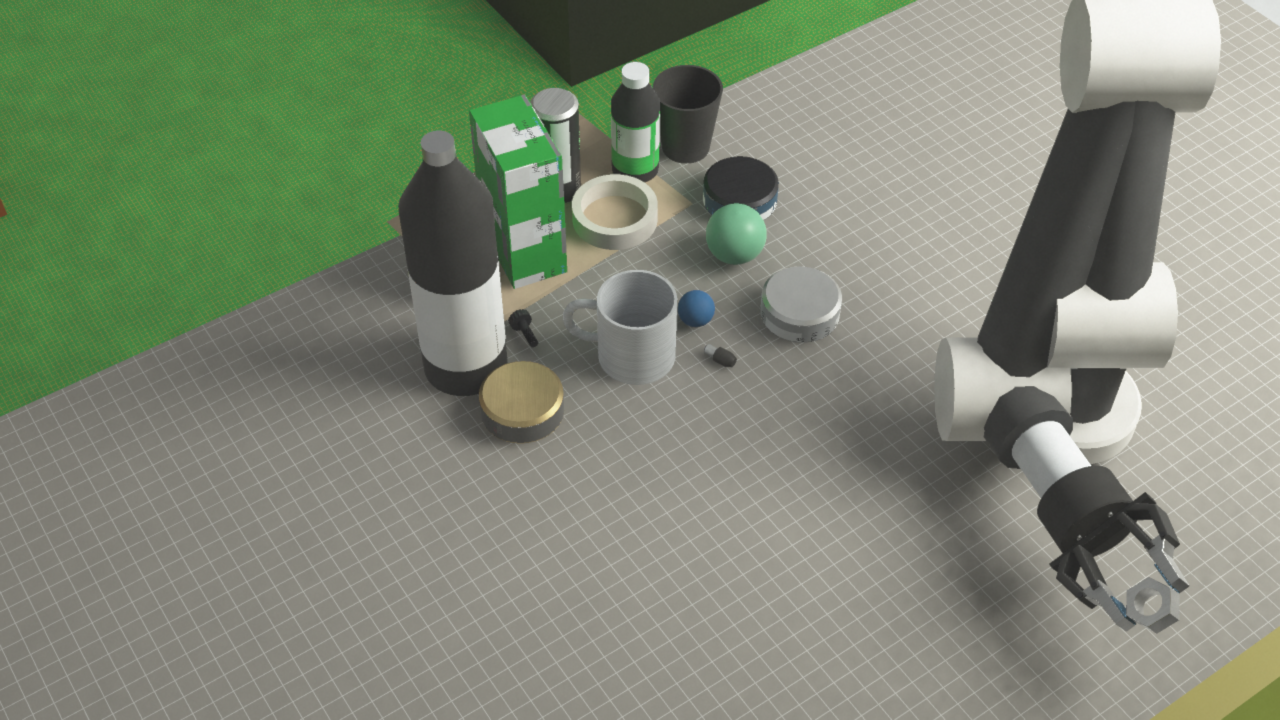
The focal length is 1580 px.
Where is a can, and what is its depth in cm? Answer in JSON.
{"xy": [521, 402], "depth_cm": 157.8}
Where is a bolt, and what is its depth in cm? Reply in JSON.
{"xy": [522, 324], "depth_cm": 166.9}
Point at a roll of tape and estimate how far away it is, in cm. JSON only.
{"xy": [614, 234], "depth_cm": 174.3}
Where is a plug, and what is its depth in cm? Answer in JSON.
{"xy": [721, 355], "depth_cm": 164.4}
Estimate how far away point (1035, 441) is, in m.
1.454
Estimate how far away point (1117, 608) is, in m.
1.356
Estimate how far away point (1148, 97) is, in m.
1.367
